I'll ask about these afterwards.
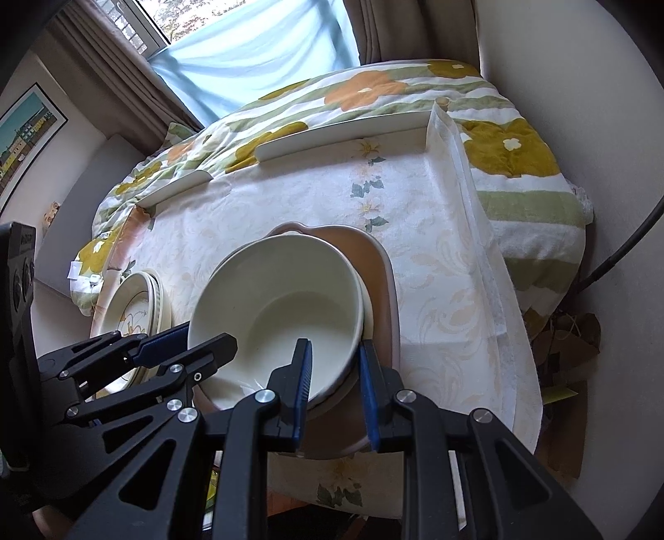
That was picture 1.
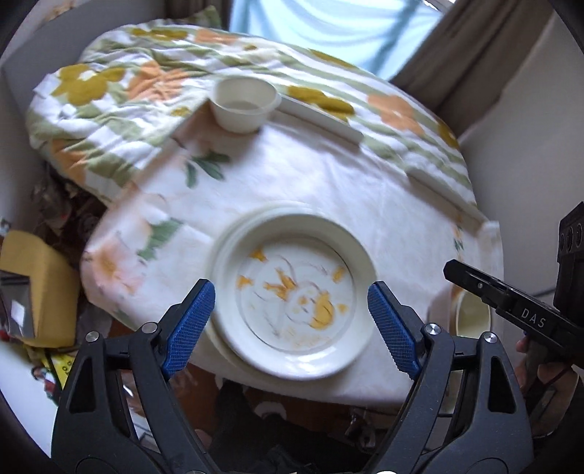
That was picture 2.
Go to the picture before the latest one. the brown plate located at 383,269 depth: 149 millimeters
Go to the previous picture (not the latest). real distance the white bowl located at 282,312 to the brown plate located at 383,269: 77 millimeters
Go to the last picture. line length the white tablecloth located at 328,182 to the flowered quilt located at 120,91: 765 millimeters
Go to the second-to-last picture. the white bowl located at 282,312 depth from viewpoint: 177 millimeters
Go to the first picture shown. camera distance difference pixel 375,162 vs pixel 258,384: 130 millimeters
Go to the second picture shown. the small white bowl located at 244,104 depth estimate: 349 millimeters
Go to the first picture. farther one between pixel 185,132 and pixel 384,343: pixel 185,132
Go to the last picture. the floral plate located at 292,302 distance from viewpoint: 226 millimeters
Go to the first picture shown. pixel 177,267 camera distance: 326 millimeters
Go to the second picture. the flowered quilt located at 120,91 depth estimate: 497 millimeters
